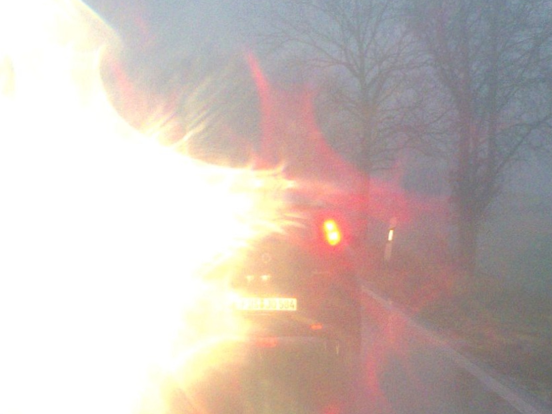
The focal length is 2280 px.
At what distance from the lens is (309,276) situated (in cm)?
1869

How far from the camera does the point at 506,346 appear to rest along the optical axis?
2071 cm

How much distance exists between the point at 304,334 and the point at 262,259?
70cm

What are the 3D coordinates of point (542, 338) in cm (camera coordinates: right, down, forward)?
(255, 125, 2186)

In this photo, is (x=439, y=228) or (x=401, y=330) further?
(x=439, y=228)

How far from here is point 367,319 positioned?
18643 mm

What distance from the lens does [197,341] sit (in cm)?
1874

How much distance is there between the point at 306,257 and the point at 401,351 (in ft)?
3.58

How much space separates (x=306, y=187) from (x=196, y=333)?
4.91 ft

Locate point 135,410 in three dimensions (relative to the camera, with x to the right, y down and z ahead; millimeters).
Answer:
(-1150, 1653, 18693)

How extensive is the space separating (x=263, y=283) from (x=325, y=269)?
1.69 feet

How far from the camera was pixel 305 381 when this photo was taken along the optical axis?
18.7m

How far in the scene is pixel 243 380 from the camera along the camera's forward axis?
18.7 m

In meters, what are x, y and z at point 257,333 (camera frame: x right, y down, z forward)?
(-0.15, 1.03, 18.69)

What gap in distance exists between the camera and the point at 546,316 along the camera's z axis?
23.8 meters

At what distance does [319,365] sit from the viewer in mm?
18716

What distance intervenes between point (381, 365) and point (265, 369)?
951 millimetres

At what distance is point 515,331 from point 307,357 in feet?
15.2

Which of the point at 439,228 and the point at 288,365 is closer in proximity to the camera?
the point at 288,365

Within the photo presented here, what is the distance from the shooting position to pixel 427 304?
737 inches
